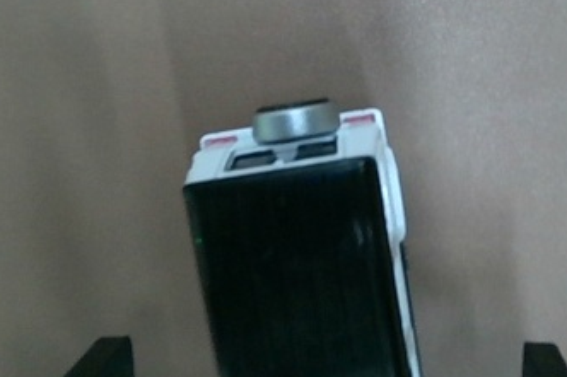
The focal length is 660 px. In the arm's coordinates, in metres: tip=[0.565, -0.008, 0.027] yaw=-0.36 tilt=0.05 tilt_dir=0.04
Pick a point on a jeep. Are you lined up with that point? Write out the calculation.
Jeep: at (311, 294)
Spot straight below the gripper: (334, 358)
Gap right in the image: about -0.004 m
Gap up in the image: about 0.025 m
Image right, in the arm's axes = (cos(yaw), sin(yaw)) = (cos(-0.36), sin(-0.36)) = (0.936, -0.352)
Image up, in the arm's axes = (-sin(yaw), cos(yaw)) = (0.352, 0.936)
Move = gap right * image right + gap up * image up = -0.004 * (0.936, -0.352) + 0.025 * (0.352, 0.936) = (0.005, 0.025) m
Goal = tip + move = (0.565, -0.008) + (0.005, 0.025) = (0.570, 0.017) m
Length of the move = sqrt(0.005^2 + 0.025^2) = 0.025 m
Lined up (within 0.02 m)? 0.025 >= 0.02, so no
